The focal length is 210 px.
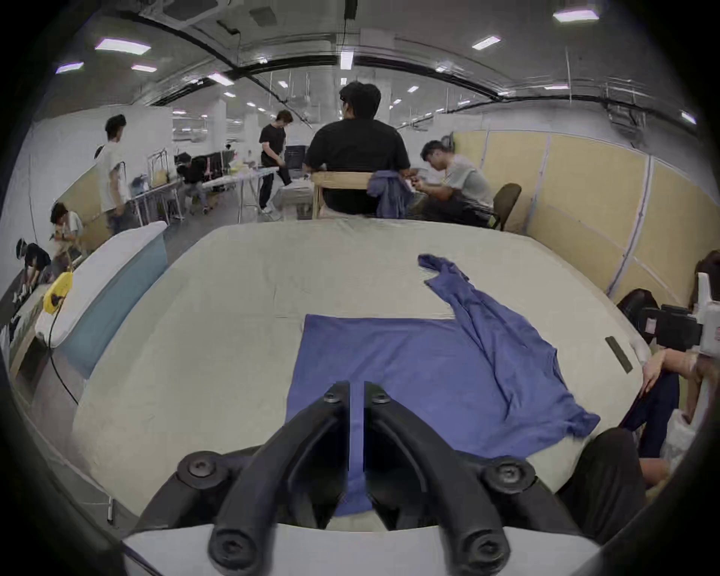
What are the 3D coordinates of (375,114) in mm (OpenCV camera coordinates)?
(84, -957, 907)

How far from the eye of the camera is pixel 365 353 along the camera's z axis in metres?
0.384

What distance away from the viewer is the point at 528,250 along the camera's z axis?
91.5 centimetres

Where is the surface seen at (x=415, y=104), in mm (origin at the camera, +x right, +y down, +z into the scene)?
(1705, -5675, 4796)

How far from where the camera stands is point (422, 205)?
5.306 ft

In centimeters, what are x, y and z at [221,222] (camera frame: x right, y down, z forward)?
(-207.7, -101.0, 267.3)

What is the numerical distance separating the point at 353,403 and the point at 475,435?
0.201 m

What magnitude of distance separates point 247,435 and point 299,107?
7.946 meters

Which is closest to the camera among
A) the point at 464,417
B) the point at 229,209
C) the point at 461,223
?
the point at 464,417

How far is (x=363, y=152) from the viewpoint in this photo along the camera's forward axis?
3.107ft

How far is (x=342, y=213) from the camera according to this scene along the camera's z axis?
1.252 meters

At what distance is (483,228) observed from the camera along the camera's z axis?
1103 millimetres

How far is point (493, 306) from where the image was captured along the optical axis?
0.481 metres

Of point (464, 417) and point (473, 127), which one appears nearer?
point (464, 417)

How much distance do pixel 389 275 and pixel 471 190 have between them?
4.171ft

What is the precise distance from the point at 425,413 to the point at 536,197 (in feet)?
6.636

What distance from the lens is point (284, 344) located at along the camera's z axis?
39.1cm

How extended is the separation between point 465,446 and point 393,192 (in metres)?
1.142

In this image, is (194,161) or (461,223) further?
(194,161)

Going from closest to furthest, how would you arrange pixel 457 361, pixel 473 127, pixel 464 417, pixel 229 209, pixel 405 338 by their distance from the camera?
1. pixel 464 417
2. pixel 457 361
3. pixel 405 338
4. pixel 473 127
5. pixel 229 209

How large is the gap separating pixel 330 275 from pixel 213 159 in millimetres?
6380

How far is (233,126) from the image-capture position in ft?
14.974

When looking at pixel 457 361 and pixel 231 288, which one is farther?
pixel 231 288
